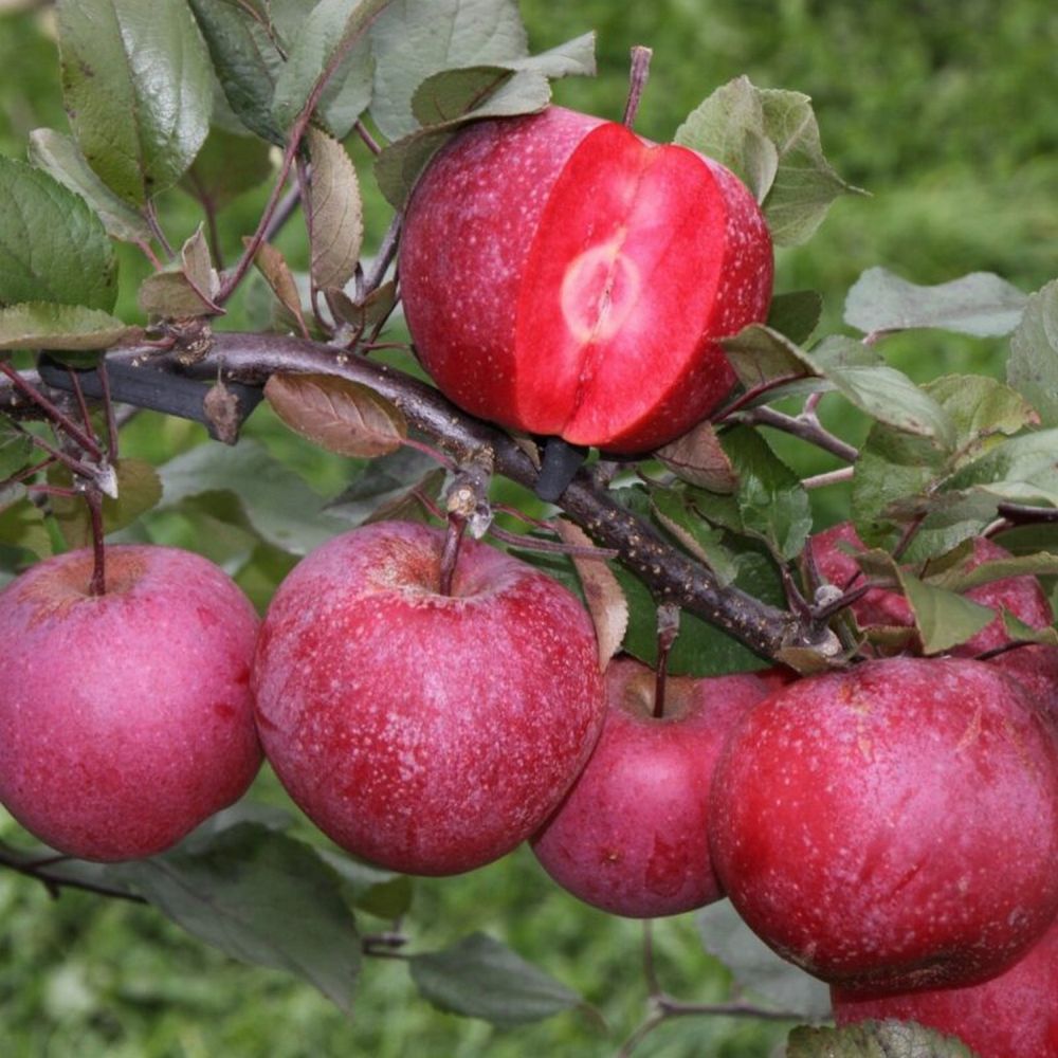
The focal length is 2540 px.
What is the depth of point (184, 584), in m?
0.552
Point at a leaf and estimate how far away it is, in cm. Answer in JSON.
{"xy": [258, 904], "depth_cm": 67.4}
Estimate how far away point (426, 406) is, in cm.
54.1
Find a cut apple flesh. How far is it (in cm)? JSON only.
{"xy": [617, 287], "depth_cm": 52.3}
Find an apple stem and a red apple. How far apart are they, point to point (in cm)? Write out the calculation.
Apple stem: at (664, 652), depth ~ 55.7 cm
Red apple: at (581, 278), depth ~ 52.0 cm
Difference in the image plane ~ 8.1 cm
Depth difference = 55.7 - 52.0 = 3.7 cm
Distance = sqrt(difference in the image plane**2 + depth difference**2) = sqrt(8.1**2 + 3.7**2) = 8.9 cm
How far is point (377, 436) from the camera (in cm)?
52.5
